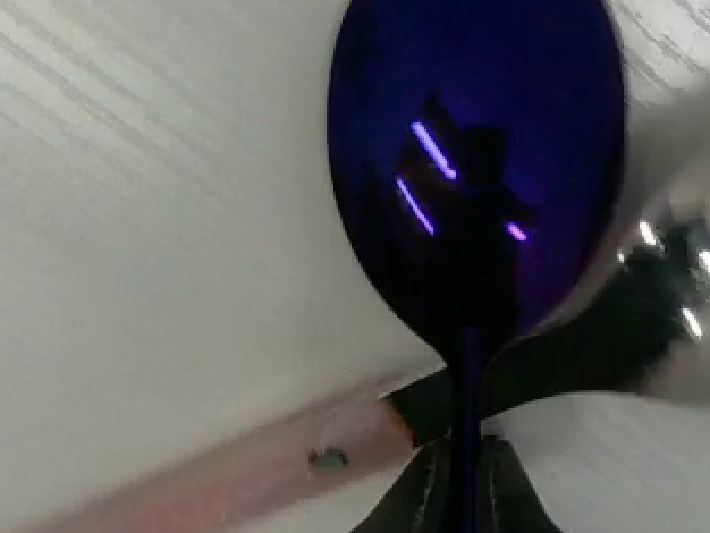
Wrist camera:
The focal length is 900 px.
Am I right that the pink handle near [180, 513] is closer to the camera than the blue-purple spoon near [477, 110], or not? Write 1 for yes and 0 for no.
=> 0
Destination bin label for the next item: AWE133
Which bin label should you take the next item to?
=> The next item should go to the bin labelled AWE133.
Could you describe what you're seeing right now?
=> I see a glossy blue-purple spoon near my gripper, in front of a metal utensil with a pink handle lying on a pale surface.
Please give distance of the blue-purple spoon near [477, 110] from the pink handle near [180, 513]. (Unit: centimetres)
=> 9.1
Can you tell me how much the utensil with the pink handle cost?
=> I can't tell what it cost just from looking at it.
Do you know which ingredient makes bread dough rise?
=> Yeast
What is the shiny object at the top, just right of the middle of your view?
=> A blue-purple spoon
